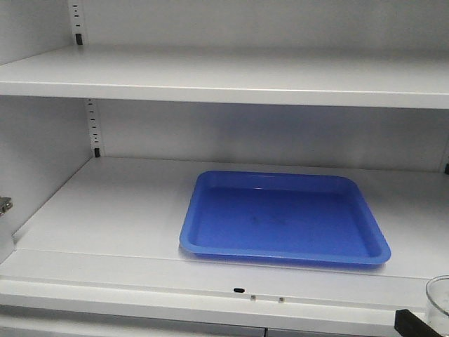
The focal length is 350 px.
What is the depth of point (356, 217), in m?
0.650
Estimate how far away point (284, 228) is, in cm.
62.7
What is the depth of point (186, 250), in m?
0.579
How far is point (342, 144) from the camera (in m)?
0.847
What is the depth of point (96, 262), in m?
0.553
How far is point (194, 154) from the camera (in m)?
0.895
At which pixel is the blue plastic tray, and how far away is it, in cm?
(295, 216), 66.1 cm
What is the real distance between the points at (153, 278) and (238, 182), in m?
0.305
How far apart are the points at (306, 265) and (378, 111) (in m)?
0.444
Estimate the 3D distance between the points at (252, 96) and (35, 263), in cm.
42.8
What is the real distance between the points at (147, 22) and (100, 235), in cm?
47.4
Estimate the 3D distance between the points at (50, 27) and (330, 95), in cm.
57.4
